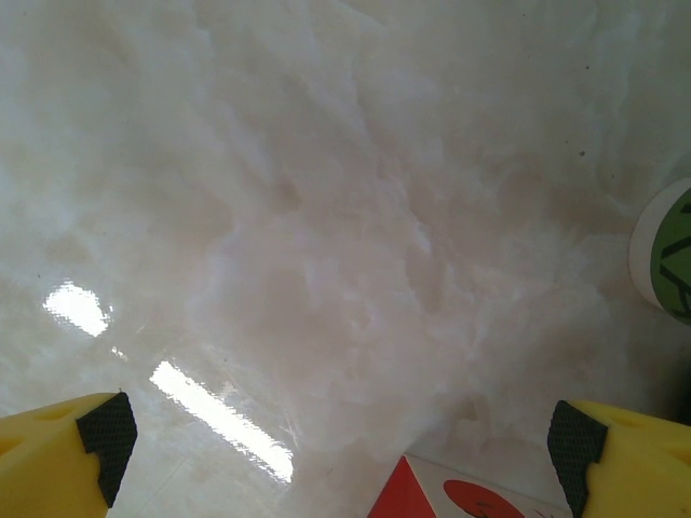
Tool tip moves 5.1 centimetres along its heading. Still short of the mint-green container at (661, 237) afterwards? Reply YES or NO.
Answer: YES
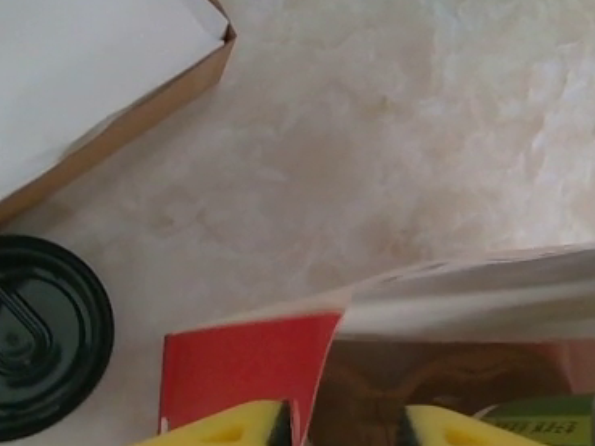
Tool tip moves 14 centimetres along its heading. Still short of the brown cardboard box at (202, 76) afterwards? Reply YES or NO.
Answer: YES
